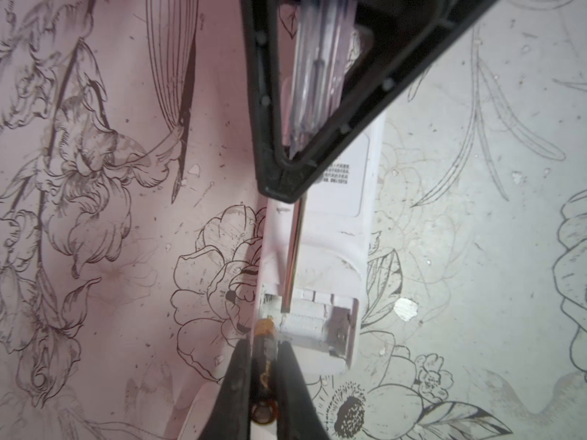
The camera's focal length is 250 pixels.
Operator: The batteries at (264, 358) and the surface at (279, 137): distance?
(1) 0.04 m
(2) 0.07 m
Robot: 2
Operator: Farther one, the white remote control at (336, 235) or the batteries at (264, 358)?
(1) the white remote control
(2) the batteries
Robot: 1
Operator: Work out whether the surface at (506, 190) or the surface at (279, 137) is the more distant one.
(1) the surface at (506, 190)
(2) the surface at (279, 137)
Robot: 1
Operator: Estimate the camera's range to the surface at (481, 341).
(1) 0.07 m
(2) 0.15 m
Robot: 2
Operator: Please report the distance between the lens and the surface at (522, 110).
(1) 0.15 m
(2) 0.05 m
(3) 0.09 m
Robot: 1
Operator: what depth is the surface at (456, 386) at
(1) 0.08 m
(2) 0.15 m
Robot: 2
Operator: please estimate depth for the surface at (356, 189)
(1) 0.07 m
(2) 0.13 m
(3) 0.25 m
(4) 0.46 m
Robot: 2
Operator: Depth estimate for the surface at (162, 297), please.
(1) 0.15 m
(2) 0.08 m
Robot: 1
